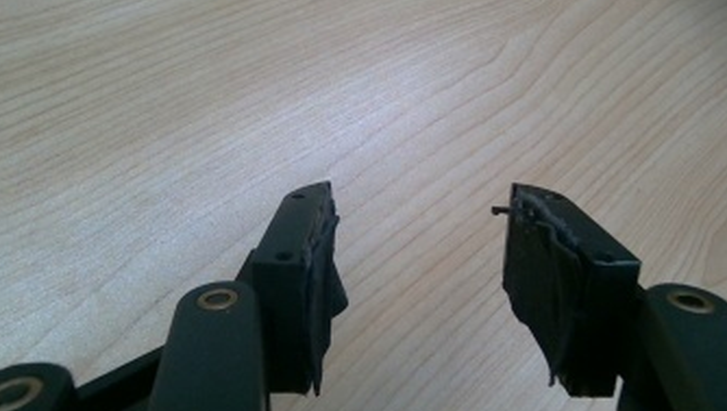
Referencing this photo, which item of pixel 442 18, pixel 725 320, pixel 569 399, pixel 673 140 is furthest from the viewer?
pixel 673 140

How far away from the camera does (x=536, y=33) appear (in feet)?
0.668

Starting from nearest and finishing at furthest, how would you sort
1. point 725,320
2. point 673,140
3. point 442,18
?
1. point 725,320
2. point 442,18
3. point 673,140

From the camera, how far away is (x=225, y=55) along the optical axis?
15.7 centimetres

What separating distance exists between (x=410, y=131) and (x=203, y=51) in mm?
74

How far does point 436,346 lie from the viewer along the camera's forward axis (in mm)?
149

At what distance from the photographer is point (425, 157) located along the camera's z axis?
168 millimetres

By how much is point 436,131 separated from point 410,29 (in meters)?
0.043

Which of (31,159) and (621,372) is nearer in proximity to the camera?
(621,372)

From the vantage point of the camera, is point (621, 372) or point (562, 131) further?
point (562, 131)

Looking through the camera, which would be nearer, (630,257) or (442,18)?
(630,257)

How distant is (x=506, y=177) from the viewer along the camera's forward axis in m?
0.176

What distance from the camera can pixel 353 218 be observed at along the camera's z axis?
153 millimetres

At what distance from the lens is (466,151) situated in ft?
0.572

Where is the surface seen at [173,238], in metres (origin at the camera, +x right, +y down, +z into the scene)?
(-0.054, 0.009, 0.135)

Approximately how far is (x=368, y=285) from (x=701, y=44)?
0.222 metres

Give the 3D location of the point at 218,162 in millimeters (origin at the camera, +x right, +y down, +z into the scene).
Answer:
(-44, -13, 146)

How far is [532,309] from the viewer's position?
9.4cm

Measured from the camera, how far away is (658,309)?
0.218ft

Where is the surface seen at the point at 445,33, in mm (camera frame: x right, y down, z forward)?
(33, -68, 188)

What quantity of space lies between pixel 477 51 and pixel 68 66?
5.64 inches

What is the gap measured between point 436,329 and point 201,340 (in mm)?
100

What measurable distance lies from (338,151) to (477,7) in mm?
94
